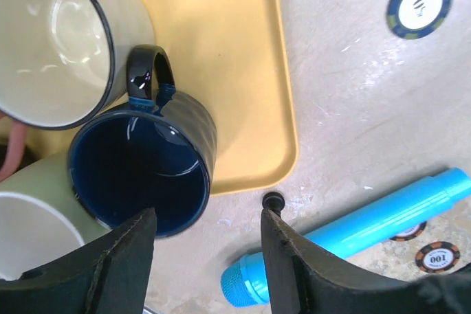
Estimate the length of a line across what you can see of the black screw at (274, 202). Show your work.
Physical size ≈ 2.2 cm
Opposite edges: (263, 196), (284, 207)
Size in pixels = √((284 - 263)² + (207 - 196)²) = 24 px
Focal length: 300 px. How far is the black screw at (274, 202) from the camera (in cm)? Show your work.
Distance = focal length · physical size / size in pixels = 300 · 2.2 / 24 = 27.5 cm
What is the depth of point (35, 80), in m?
0.184
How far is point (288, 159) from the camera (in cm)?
25.3
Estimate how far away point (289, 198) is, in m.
0.277
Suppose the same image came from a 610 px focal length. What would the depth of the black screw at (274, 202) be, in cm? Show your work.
Distance = focal length · physical size / size in pixels = 610 · 2.2 / 24 = 55.9 cm
